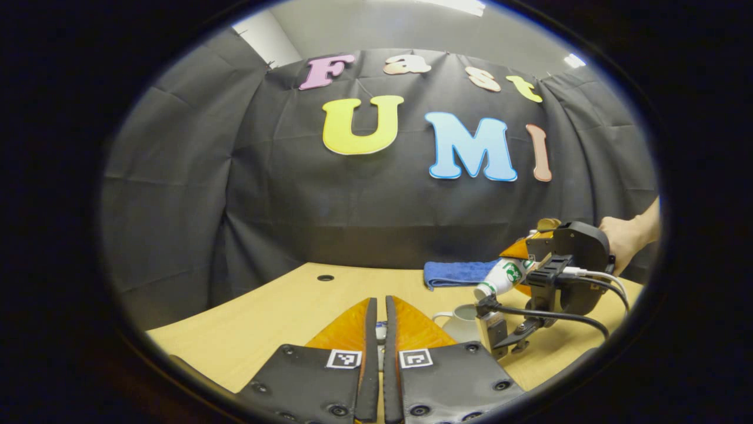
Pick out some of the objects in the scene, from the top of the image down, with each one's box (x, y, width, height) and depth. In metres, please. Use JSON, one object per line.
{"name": "yellow letter U", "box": [322, 95, 82, 60], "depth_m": 0.673}
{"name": "blue letter M", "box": [425, 112, 92, 69], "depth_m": 0.622}
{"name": "blue towel", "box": [424, 258, 77, 33], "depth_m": 0.567}

